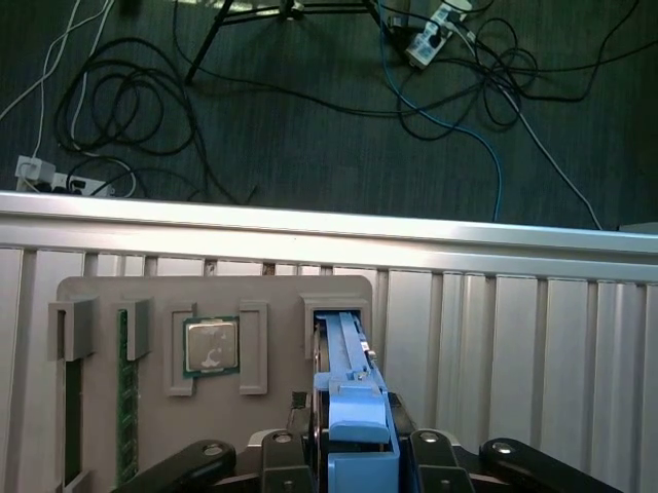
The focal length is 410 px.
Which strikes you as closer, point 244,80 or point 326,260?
point 326,260

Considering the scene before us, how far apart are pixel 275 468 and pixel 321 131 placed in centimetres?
112.5

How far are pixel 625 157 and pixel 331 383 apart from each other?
4.773 feet

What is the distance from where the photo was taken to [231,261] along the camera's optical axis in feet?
0.918

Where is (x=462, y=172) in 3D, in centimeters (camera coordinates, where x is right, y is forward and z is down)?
(38.7, 118.3, -23.4)

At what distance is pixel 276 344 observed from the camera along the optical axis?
259 millimetres

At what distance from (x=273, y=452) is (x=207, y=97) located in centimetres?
117.3

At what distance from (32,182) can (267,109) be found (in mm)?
630

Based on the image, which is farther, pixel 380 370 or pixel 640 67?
pixel 640 67

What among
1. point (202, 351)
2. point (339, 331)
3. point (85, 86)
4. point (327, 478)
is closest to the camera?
point (327, 478)

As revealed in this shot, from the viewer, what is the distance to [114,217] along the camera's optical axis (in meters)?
0.274

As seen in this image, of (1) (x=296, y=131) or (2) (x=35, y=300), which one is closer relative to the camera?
(2) (x=35, y=300)

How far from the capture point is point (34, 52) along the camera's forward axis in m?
1.094

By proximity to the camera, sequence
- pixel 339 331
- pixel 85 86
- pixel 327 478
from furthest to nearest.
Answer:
pixel 85 86, pixel 339 331, pixel 327 478

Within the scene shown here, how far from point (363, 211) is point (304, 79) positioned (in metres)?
0.407

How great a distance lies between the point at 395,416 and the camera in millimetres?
127

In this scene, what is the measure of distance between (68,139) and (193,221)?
106.1 centimetres

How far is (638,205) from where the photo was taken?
1.228 meters

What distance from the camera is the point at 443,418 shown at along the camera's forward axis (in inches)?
11.37

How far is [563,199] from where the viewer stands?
1.208 meters

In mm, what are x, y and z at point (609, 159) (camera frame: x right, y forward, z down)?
(851, 1224, -282)

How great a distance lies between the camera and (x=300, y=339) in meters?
0.260

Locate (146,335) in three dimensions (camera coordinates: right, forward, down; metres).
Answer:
(-0.116, 0.256, 0.053)
